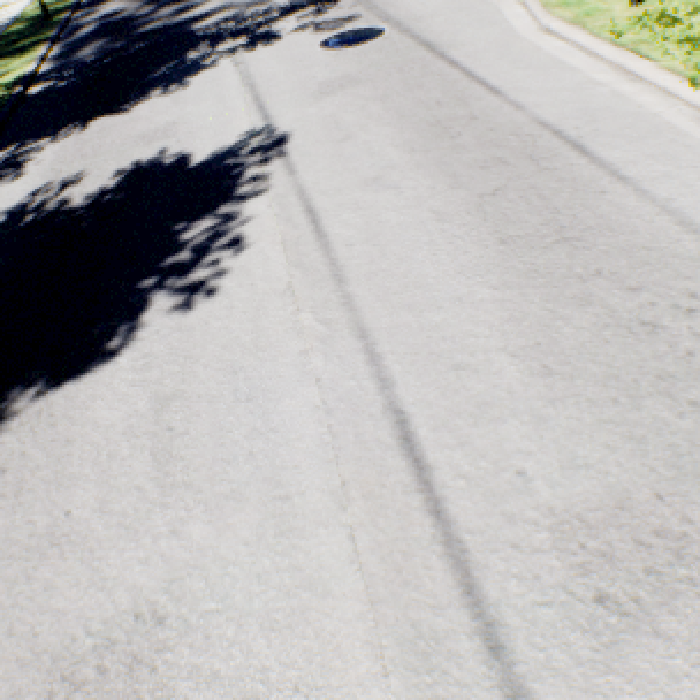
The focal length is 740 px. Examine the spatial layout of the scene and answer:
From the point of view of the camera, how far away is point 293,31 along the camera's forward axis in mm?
13019

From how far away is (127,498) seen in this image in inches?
193

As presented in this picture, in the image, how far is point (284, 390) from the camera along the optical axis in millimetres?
5431

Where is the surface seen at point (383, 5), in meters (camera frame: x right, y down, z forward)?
(0.61, -6.42, 13.06)

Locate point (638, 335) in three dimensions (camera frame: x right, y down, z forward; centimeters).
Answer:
(189, -15, 524)

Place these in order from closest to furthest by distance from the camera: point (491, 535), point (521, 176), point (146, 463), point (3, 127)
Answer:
1. point (491, 535)
2. point (146, 463)
3. point (521, 176)
4. point (3, 127)

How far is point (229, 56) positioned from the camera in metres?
12.6

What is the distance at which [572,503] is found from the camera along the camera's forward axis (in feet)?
14.2

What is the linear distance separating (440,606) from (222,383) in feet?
7.77

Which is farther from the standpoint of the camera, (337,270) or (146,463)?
(337,270)

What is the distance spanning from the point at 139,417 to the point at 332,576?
2.05 metres

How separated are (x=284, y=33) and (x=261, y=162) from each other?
5699 mm

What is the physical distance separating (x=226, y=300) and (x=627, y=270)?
3.23 m

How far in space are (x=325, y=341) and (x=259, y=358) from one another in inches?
21.0

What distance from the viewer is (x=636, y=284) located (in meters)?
5.65

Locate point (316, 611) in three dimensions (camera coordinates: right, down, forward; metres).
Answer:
(-0.20, 1.32, 4.08)

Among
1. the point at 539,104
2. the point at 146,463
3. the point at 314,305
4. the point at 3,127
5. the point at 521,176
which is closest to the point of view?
the point at 146,463

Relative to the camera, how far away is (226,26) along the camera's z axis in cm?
1445

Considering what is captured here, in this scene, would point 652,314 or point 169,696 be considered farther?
point 652,314

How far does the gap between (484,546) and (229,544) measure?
1.44 m

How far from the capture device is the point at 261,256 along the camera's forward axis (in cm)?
694

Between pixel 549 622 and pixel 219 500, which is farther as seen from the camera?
pixel 219 500

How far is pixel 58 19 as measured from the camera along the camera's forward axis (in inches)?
750
